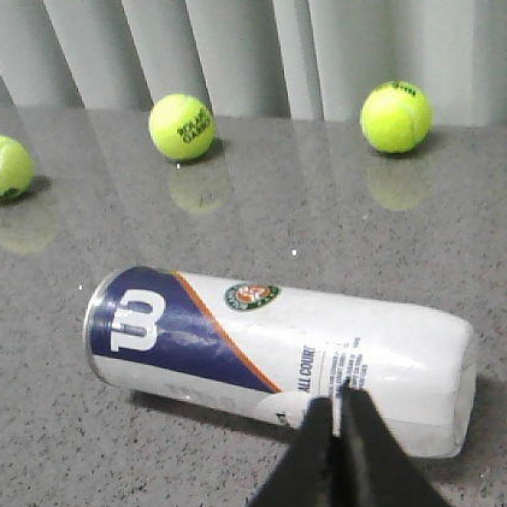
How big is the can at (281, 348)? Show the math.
Real size ≈ 21.4 cm
Edge pixels: (89, 304), (473, 393)
Size in the image = √((473 - 89)² + (393 - 304)²) = 394 px
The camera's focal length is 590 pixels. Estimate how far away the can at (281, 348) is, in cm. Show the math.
Depth = focal length × real size / size in the image = 590 × 21.4 / 394 = 32.0 cm
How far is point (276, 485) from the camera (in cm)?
8.1
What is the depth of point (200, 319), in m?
0.312
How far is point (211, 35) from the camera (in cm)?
68.1
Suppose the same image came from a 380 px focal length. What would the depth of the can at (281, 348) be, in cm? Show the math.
Depth = focal length × real size / size in the image = 380 × 21.4 / 394 = 20.6 cm
